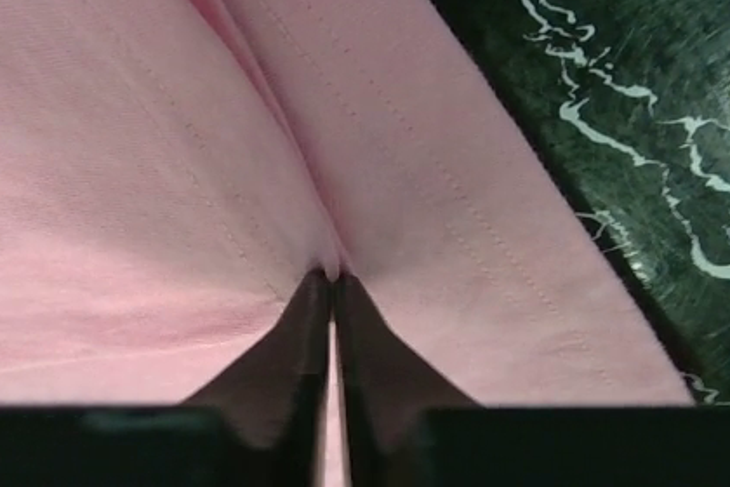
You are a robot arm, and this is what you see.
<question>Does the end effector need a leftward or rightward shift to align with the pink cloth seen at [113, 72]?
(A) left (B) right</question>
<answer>A</answer>
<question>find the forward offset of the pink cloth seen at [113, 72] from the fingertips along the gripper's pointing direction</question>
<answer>6mm</answer>
